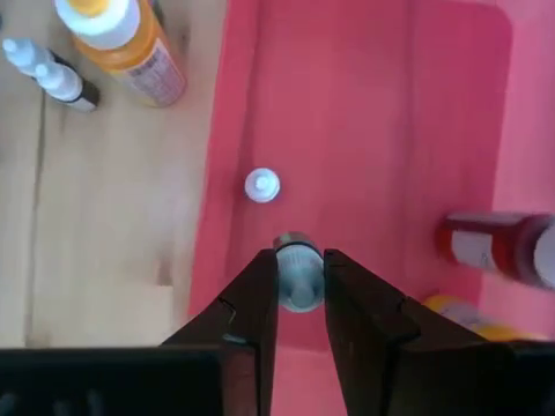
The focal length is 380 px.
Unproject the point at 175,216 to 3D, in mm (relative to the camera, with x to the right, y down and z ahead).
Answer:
(-63, 5, 232)

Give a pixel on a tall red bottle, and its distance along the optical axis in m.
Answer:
(533, 253), 0.158 m

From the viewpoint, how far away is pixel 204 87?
0.762 ft

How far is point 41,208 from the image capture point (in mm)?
227

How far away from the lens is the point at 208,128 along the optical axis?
0.763 ft

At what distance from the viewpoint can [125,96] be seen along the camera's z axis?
0.753 feet

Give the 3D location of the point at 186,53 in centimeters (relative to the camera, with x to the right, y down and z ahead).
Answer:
(-5.6, -9.6, 23.1)

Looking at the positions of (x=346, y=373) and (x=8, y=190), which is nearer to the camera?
(x=346, y=373)

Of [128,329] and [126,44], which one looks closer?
[126,44]

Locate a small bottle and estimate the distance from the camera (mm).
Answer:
(296,274), 105 mm

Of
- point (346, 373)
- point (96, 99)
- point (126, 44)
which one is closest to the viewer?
point (346, 373)

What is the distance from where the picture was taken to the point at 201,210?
0.763 ft

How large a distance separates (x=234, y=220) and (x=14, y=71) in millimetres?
163

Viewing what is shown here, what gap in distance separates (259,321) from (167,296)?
0.182 meters

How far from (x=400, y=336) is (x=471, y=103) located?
22.5 centimetres

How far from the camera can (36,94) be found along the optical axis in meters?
0.226

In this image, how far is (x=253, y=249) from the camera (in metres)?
0.235

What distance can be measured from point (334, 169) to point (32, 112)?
0.621 feet

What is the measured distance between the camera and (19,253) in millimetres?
226
